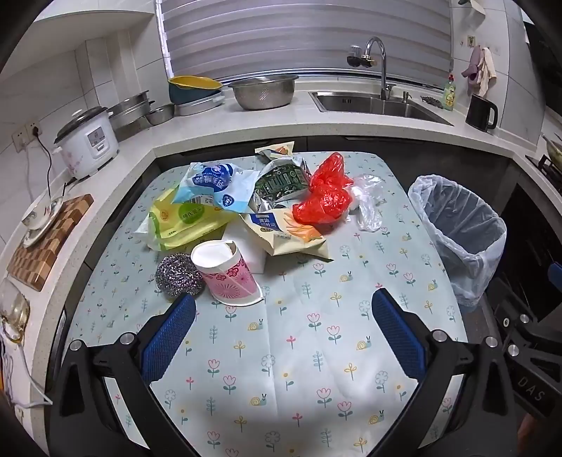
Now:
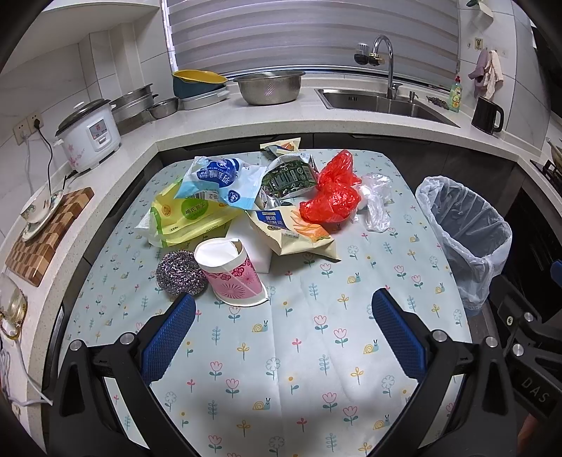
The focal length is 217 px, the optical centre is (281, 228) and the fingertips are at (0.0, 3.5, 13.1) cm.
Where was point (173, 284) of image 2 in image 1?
[172, 286]
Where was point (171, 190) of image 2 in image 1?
[168, 196]
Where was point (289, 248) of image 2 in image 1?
[281, 249]
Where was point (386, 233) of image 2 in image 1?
[378, 232]
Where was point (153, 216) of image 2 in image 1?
[152, 221]
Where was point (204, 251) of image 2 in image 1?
[200, 253]
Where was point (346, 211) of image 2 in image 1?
[337, 212]
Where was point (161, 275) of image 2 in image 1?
[160, 277]
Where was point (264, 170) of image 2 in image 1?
[257, 174]
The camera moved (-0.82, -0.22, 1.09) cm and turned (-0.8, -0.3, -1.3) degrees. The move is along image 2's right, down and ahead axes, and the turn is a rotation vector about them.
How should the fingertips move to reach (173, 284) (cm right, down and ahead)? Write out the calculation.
Same point in image 1: (172, 286)
Lens distortion: too large to triangulate
Estimated depth ≈ 25.2 cm
Right of the camera ≈ -14.2 cm
Down from the camera ≈ 7.4 cm
Offset = (right, down, depth) − fingertips = (-14.2, 7.4, 25.2) − (0.0, 3.5, 13.1) = (-14.2, 3.9, 12.1) cm
Between the fingers? no
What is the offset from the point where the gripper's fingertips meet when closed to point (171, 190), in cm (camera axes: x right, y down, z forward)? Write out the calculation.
Same point in image 1: (168, 196)
Lens distortion: too large to triangulate
Estimated depth ≈ 28.5 cm
Right of the camera ≈ -16.2 cm
Down from the camera ≈ -5.5 cm
Offset = (right, down, depth) − fingertips = (-16.2, -5.5, 28.5) − (0.0, 3.5, 13.1) = (-16.2, -9.0, 15.4) cm
Between the fingers? no
